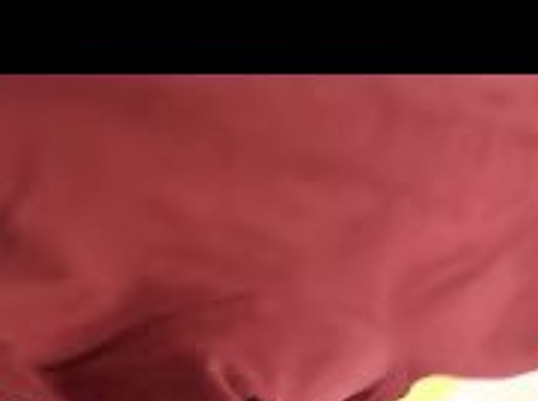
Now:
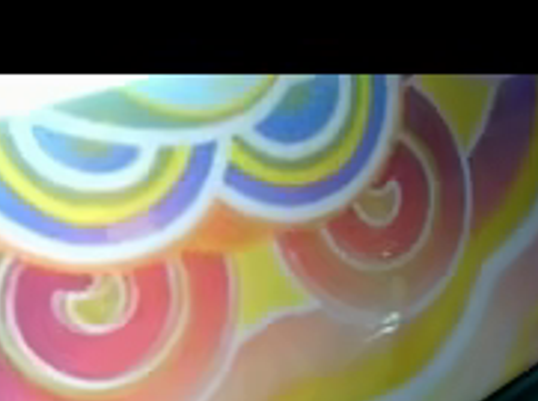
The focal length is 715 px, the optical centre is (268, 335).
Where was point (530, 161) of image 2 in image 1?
out of view
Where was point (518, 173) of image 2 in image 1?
out of view
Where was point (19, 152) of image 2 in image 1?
out of view
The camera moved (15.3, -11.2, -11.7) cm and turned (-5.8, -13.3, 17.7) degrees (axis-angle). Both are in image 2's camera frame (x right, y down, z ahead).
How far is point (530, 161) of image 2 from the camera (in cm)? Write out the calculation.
Match in image 1: out of view, so can't triangulate
Depth ≈ 60.0 cm
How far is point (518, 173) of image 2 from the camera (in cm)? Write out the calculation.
Match in image 1: out of view, so can't triangulate
Depth ≈ 59.4 cm
